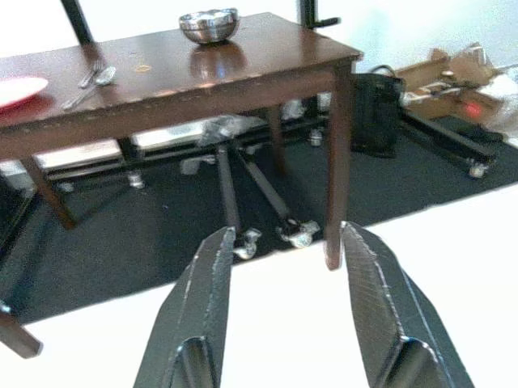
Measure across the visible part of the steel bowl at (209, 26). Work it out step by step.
Real span ≈ 13.9 cm
Endpoints: (182, 31), (238, 22)
Apparent span = √((238 − 182)² + (31 − 22)²) = 57 px
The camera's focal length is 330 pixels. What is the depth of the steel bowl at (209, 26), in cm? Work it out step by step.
Distance = focal length × real span ÷ apparent span = 330 × 13.9 ÷ 57 = 80.5 cm
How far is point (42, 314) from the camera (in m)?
0.979
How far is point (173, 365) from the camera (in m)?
0.062
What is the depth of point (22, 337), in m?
0.834
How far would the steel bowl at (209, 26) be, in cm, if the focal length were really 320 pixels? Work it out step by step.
Distance = focal length × real span ÷ apparent span = 320 × 13.9 ÷ 57 = 78.0 cm
